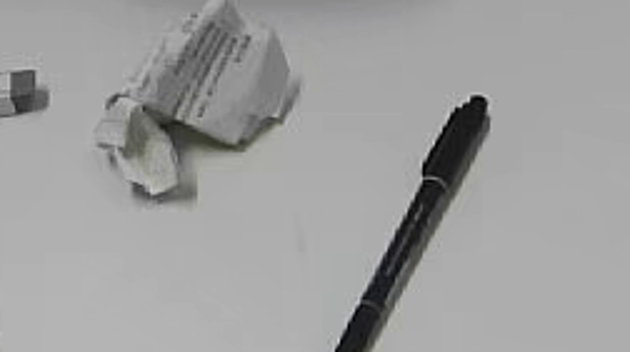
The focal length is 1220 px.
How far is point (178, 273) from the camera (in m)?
0.438
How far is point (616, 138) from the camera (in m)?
0.473
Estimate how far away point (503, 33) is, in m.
0.512
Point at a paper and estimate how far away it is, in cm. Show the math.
Location: (216, 78)
Opposite edges: (111, 163), (275, 36)
Apparent span = √((275 - 111)² + (163 - 36)²) = 207 px
Real span ≈ 8.0 cm
Distance from the camera = focal length · real span / apparent span = 1220 · 8.0 / 207 = 47.1 cm
